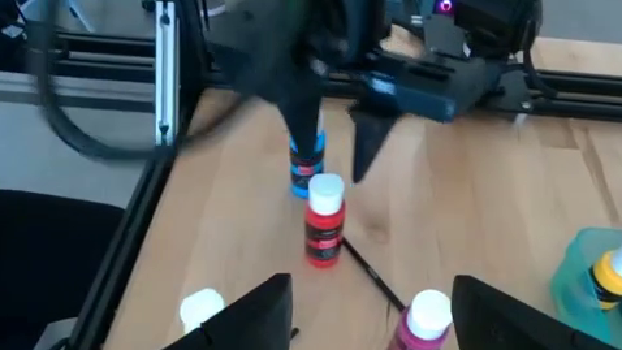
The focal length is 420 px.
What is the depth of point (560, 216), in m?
0.446
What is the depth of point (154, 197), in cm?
43.4
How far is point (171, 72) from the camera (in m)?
0.464
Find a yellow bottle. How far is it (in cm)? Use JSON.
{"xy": [621, 271], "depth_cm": 31.1}
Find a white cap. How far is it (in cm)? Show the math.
Location: (431, 309)
Edge pixels: (430, 290), (430, 340)
Apparent span = 340 - 290 = 50 px
Physical span ≈ 3.1 cm
Depth = focal length · physical span / apparent span = 420 · 3.1 / 50 = 26.0 cm
